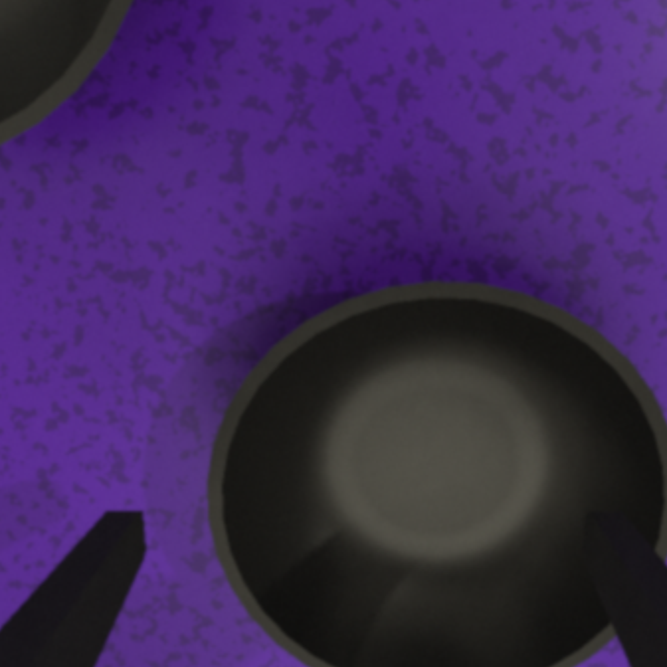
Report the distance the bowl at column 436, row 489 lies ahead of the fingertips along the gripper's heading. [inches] Something like 1 in.
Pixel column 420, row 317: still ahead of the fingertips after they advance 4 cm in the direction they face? no
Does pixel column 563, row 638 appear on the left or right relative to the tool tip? My answer: right.
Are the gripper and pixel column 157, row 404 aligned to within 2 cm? no
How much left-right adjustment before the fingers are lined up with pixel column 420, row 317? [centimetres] 1 cm to the right.
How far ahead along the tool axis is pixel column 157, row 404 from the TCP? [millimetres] 36 mm forward.
